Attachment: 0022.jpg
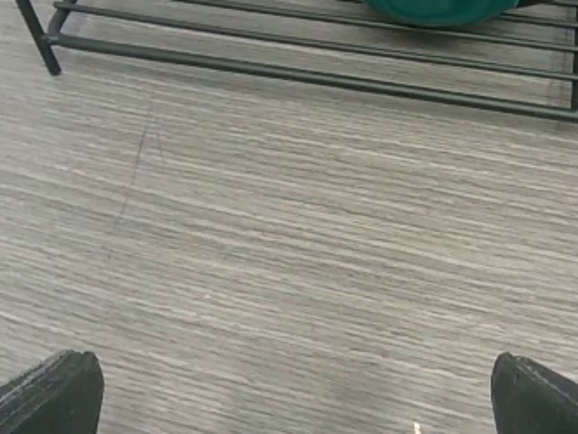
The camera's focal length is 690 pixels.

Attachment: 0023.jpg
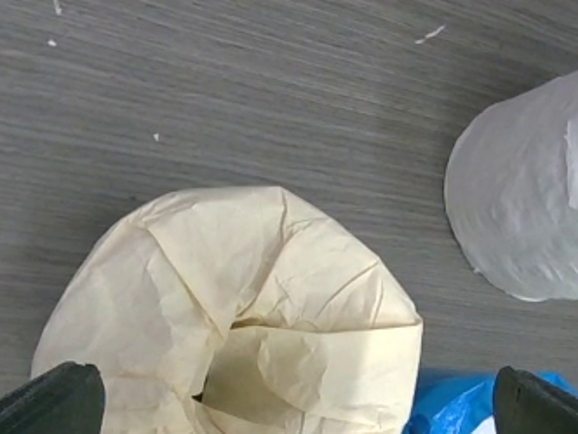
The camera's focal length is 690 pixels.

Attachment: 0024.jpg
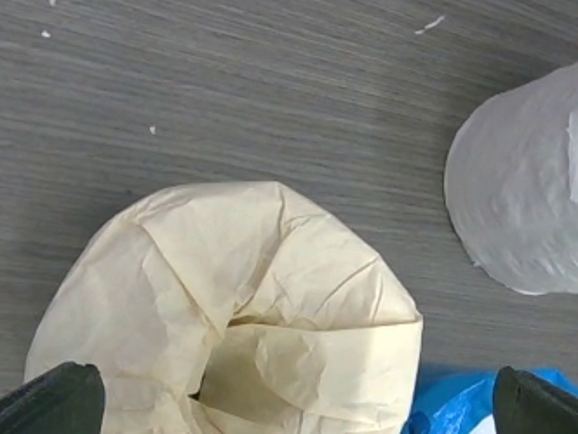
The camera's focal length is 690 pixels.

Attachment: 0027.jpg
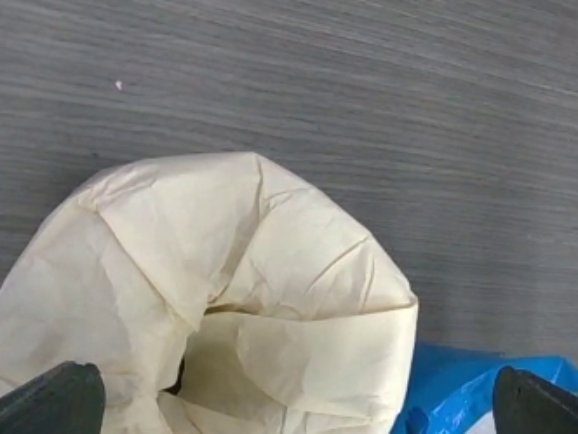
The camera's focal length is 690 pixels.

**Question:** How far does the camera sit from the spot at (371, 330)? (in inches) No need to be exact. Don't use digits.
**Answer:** seven inches

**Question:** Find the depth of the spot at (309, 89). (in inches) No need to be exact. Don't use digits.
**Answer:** twelve inches

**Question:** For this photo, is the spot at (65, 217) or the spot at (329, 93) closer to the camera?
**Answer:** the spot at (65, 217)

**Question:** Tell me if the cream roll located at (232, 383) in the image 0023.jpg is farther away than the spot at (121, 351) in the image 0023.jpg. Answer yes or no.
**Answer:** yes

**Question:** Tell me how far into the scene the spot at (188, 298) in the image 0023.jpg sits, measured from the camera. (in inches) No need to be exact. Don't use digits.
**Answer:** seven inches

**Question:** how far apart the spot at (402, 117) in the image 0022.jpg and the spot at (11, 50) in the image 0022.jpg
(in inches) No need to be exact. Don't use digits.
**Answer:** seven inches

